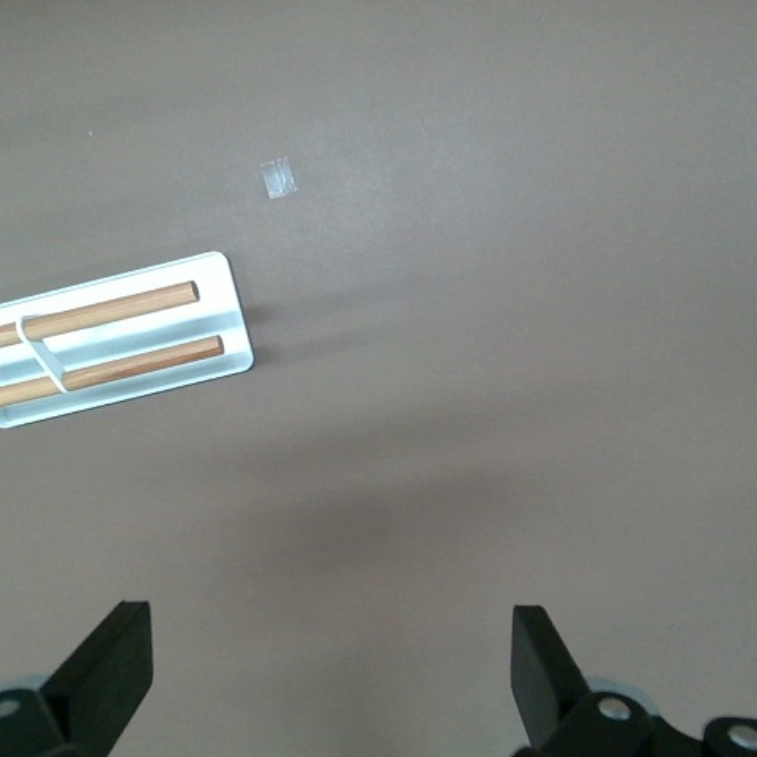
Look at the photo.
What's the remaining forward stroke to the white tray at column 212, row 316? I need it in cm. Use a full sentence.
In the gripper's forward direction, the gap from the tips to the white tray at column 212, row 316 measures 37.6 centimeters.
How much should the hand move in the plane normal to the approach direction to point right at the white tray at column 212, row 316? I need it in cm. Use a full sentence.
The in-plane displacement from the gripper axis to the white tray at column 212, row 316 amounts to 13.0 centimeters to the left and 9.0 centimeters up.
